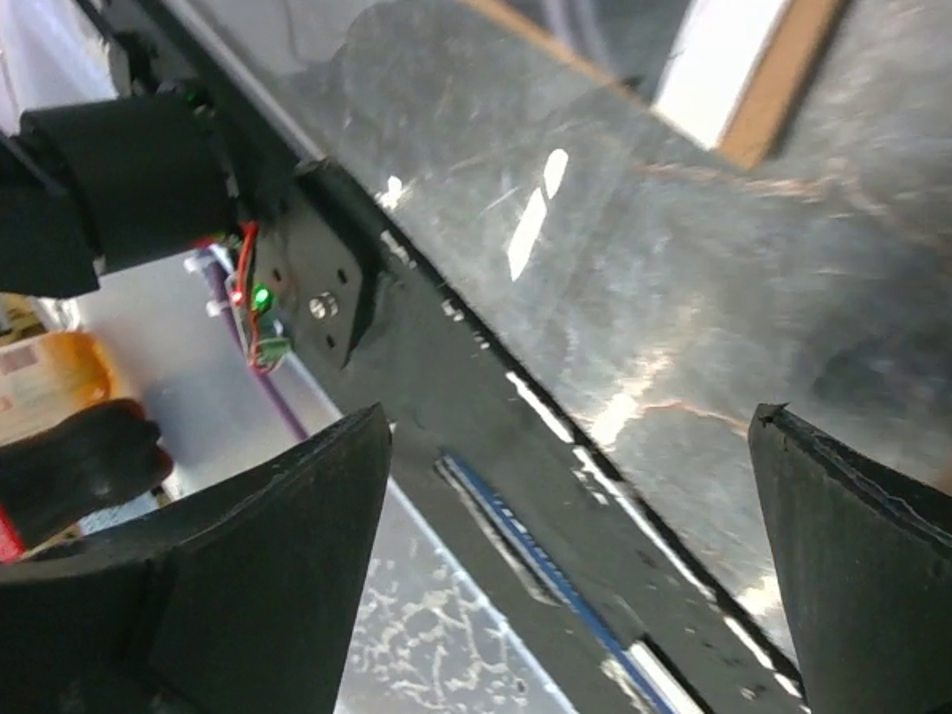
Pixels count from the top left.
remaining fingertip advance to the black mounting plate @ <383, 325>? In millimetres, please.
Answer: 91 mm.
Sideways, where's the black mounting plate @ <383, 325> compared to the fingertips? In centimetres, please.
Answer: Left: 7.2 cm.
